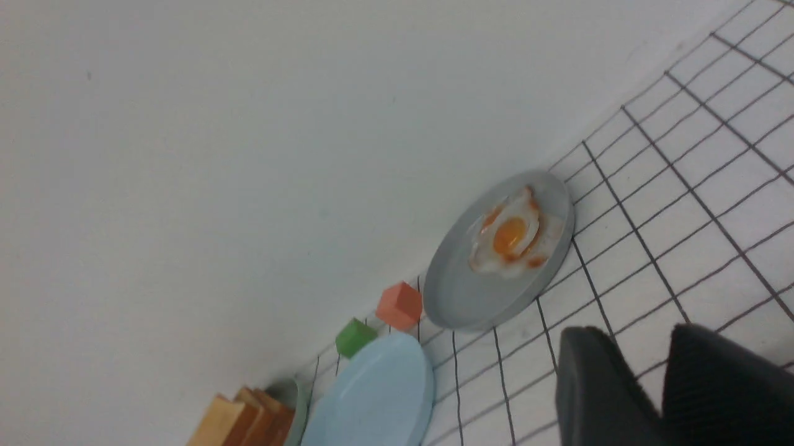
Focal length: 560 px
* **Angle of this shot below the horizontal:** 20 deg
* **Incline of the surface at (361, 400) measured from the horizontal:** 8 deg
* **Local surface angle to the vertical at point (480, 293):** 90 deg
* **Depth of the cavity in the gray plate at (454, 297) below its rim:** 1.9 cm
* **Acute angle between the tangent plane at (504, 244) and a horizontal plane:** 15 deg
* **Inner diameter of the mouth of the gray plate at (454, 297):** 17.0 cm
